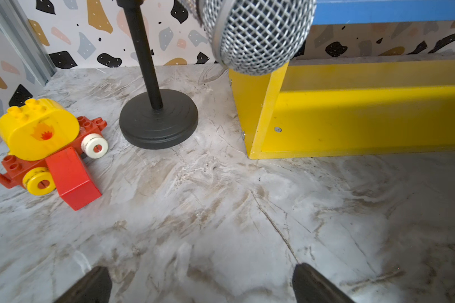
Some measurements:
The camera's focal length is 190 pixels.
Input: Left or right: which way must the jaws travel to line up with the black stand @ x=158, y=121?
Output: Left
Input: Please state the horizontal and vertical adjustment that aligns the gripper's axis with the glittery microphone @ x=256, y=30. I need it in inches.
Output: 1 in to the right and 4 in up
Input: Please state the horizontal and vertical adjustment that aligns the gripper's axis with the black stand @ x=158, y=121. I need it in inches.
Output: 2 in to the left and 1 in up
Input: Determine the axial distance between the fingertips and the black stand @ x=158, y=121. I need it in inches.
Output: 7 in
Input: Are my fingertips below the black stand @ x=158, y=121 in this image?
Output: Yes
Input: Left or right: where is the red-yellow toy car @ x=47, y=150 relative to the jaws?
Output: Left
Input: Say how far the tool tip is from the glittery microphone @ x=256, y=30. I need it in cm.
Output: 11 cm
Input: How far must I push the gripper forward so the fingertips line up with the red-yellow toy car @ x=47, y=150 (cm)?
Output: 12 cm
